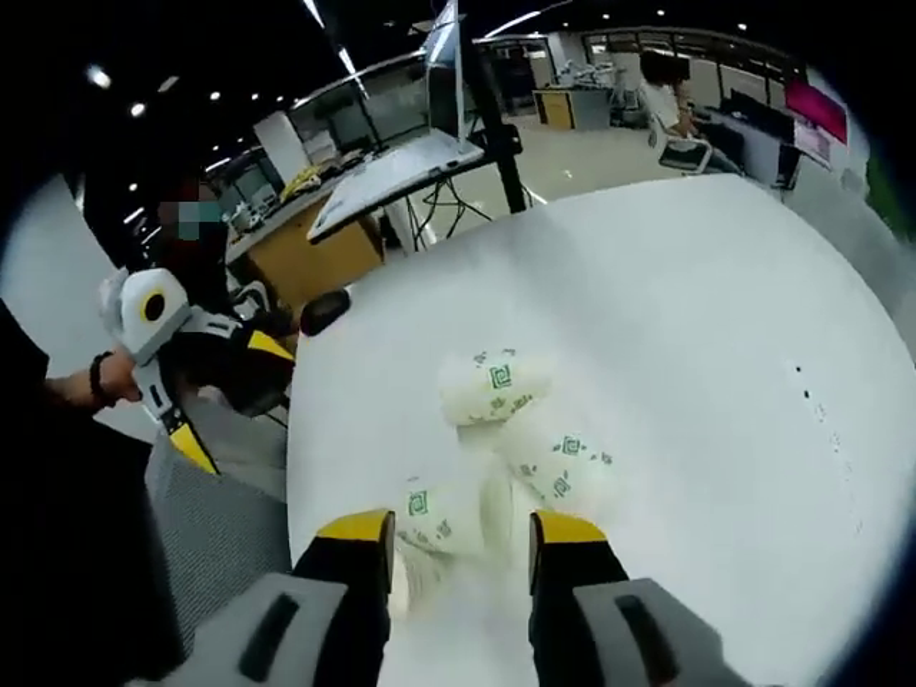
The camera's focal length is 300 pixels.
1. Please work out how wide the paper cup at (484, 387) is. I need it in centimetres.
To fit around the paper cup at (484, 387), the fingers should spread 5.5 centimeters.
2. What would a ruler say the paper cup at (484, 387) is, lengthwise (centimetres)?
The maximum extent of the paper cup at (484, 387) is roughly 9.0 centimeters.
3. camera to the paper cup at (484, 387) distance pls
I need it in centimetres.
The paper cup at (484, 387) sits 23.8 centimeters from the camera.
